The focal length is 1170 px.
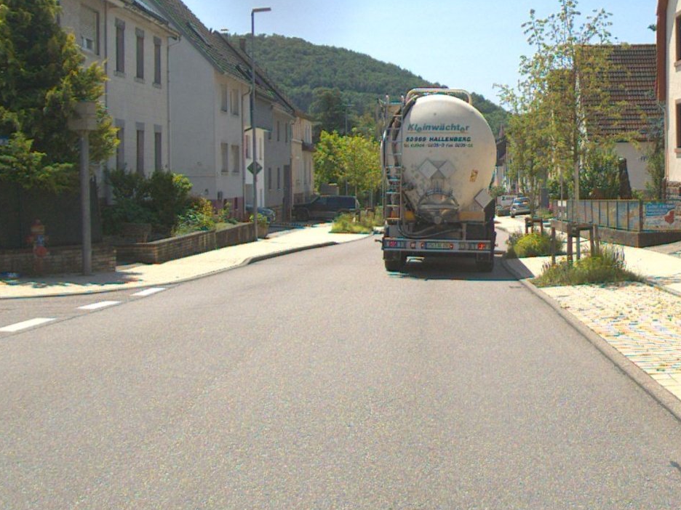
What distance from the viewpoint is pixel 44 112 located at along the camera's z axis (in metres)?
23.4

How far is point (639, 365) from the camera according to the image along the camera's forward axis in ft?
34.9

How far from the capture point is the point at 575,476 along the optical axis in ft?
21.4

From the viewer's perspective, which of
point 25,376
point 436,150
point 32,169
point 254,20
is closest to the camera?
point 25,376

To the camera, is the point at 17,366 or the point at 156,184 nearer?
the point at 17,366

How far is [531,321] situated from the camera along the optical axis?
14.9 metres

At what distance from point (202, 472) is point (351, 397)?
2596mm

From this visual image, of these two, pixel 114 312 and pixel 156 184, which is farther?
pixel 156 184

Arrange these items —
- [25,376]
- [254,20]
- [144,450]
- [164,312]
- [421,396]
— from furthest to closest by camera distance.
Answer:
[254,20] > [164,312] > [25,376] > [421,396] > [144,450]

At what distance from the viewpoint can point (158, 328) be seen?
1446cm

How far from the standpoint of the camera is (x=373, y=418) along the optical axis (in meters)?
8.25

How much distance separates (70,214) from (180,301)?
665cm

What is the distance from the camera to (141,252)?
94.5 ft

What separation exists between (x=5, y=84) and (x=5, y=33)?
3.41ft

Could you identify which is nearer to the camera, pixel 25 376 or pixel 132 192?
pixel 25 376

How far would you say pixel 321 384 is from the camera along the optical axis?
9.81 metres

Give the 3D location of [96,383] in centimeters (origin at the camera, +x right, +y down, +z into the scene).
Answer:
(-200, 101, 1011)

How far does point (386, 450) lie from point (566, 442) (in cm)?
117

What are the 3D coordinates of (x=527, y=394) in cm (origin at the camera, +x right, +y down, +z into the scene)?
(149, 106, 936)

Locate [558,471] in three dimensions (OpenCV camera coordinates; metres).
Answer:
(1.24, 1.18, 6.69)

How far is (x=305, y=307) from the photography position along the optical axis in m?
17.0

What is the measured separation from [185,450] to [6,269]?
53.6 feet

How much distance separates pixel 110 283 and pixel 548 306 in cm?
874
